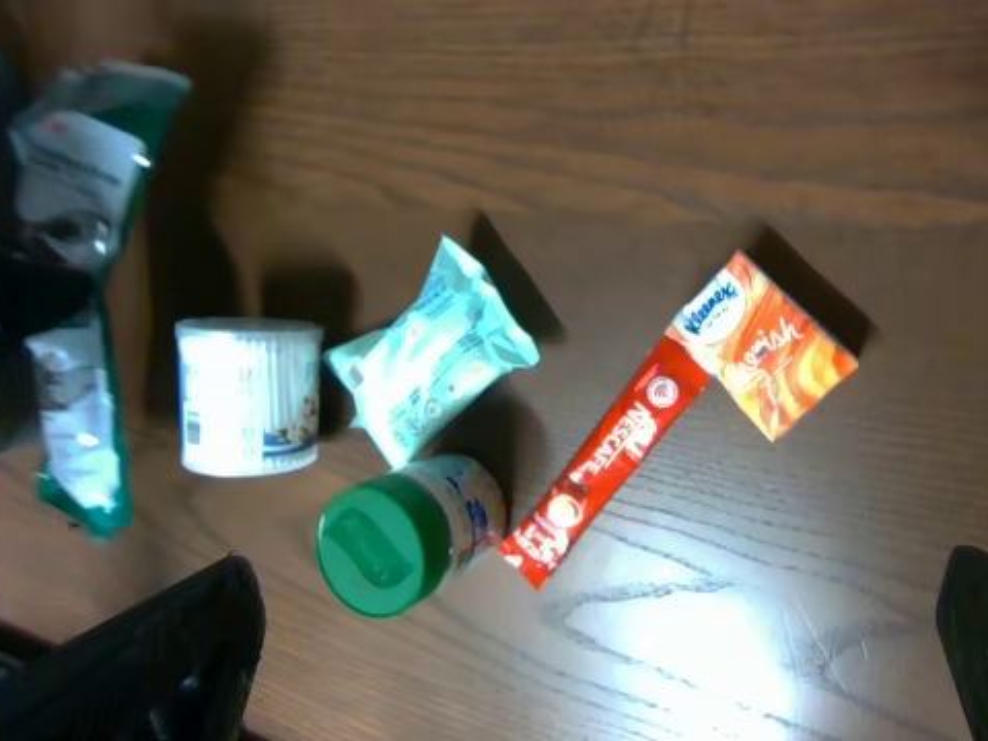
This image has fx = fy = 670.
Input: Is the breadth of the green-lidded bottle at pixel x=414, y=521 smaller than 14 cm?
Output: Yes
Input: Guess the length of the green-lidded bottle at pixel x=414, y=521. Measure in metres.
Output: 0.097 m
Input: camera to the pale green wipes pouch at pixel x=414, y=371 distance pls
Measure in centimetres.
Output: 36.6 cm
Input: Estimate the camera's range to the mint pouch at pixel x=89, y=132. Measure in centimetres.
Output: 37.4 cm
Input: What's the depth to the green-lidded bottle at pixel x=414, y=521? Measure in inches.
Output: 12.2 in
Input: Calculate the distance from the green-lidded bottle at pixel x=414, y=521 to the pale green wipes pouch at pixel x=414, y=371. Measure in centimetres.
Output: 9.0 cm
